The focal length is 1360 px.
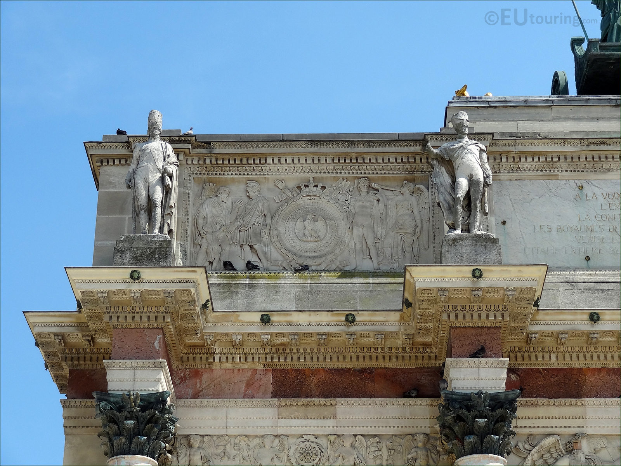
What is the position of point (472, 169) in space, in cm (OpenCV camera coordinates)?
(271, -106, 2286)

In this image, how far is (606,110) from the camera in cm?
2642

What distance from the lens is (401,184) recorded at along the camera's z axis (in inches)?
984

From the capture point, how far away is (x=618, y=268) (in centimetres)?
2408

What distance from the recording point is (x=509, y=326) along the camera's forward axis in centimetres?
2194

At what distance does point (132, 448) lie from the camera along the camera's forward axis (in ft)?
67.7

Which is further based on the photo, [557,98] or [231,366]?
[557,98]

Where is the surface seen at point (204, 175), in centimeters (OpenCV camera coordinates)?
(-193, -105, 2492)

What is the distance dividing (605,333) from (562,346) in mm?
737

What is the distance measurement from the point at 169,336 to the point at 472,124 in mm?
7798

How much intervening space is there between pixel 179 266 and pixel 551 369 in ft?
21.0

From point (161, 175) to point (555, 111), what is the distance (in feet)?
26.7

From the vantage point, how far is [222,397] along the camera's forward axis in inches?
886

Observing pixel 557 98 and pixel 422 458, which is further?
pixel 557 98

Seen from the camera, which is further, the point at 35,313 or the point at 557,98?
the point at 557,98

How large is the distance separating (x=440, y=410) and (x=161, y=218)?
223 inches

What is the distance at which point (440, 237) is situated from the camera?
79.4 ft

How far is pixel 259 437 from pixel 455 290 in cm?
404

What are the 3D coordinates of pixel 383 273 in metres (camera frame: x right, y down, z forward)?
(1.28, 0.72, 23.89)

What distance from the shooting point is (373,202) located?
2477 cm

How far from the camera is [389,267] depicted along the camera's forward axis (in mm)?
24188
